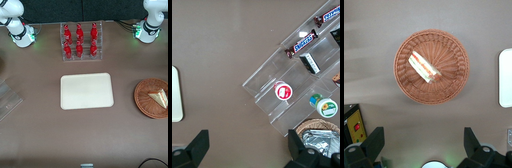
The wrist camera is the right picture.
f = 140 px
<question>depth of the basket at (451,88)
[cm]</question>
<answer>57.1 centimeters</answer>
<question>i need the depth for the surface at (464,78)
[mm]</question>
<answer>532 millimeters</answer>
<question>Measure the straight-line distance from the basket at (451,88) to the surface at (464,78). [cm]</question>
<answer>7.1 centimeters</answer>
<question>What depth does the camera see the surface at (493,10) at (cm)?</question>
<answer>51.9 centimeters</answer>
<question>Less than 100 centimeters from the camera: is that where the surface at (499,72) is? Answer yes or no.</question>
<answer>Yes</answer>
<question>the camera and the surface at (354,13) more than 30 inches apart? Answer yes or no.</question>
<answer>No</answer>
